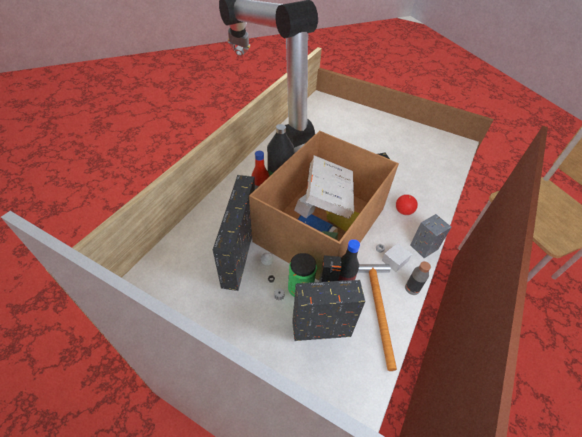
Please report the distance between the lens and the bottle near (417, 278). In meters, please. Number only. 1.023
Roughly how much farther back than the box near (234, 234) is pixel (359, 178) in meters? Number only. 0.322
For the book near (330, 187) and pixel (548, 411), whose distance to the camera is larger? pixel (548, 411)
For pixel (540, 395) and the jar near (301, 271), which is farther from the camera? pixel (540, 395)
Is pixel (301, 185) further back in the scene than pixel (211, 276)? yes
Pixel (268, 217) nearer to the lens than pixel (374, 184)? yes
What's the distance between the book near (330, 187) and the bottle near (417, 278) in meters? Number only. 0.372
